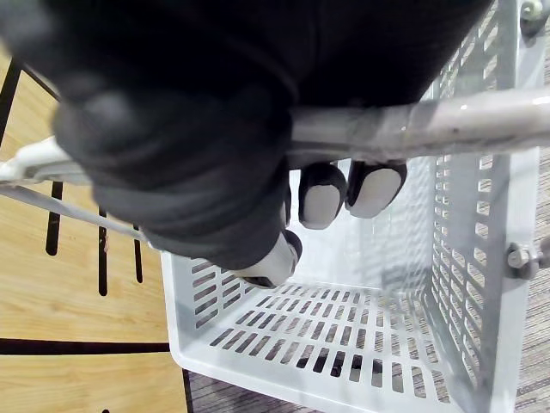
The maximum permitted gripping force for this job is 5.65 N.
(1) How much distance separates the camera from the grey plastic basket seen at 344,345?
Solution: 25.1 cm.
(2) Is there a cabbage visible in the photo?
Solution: No, there is no cabbage visible in the photo.
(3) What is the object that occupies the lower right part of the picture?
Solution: It is a light grey plastic basket with slotted openings.
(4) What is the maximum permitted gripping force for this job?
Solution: The maximum permitted gripping force is 5.65 N.
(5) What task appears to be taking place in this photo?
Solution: A black hand with light fingertips appears to be gripping a bar, seemingly to hold or carry something.
